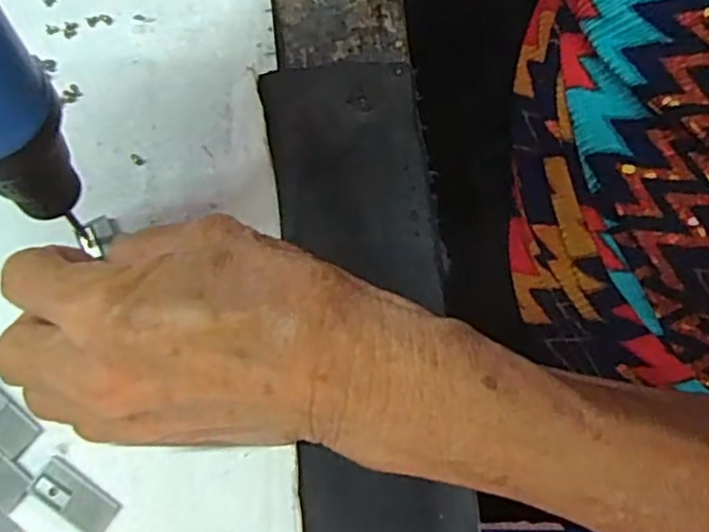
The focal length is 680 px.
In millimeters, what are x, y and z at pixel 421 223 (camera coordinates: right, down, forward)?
(23, -15, 234)

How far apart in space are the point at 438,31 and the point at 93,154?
19.7 cm

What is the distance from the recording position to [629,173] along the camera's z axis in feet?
0.859

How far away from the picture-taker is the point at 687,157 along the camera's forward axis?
0.815ft

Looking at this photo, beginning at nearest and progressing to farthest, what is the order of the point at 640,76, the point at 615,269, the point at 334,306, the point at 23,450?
1. the point at 334,306
2. the point at 23,450
3. the point at 640,76
4. the point at 615,269

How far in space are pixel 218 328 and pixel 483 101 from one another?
244 mm

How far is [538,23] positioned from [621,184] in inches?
4.24

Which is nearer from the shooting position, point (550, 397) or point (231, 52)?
point (550, 397)

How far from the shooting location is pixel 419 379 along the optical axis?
176mm

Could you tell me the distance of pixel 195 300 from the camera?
0.170 m

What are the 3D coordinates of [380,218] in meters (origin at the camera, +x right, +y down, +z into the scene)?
(0.009, -0.017, 0.235)

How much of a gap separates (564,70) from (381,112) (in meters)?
0.098

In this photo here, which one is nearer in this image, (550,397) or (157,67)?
(550,397)

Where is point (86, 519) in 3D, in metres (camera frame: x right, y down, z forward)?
(-0.086, 0.081, 0.215)

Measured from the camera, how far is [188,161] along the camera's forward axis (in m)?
0.252

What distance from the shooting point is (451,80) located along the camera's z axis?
0.364m

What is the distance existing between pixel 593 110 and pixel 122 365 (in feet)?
0.688

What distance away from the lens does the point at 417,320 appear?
18.1 cm

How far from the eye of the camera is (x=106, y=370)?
16.7 centimetres

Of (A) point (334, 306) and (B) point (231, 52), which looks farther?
(B) point (231, 52)

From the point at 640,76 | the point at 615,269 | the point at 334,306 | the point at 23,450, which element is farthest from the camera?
the point at 615,269

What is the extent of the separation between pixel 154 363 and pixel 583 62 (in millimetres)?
220

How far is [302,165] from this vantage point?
239 millimetres
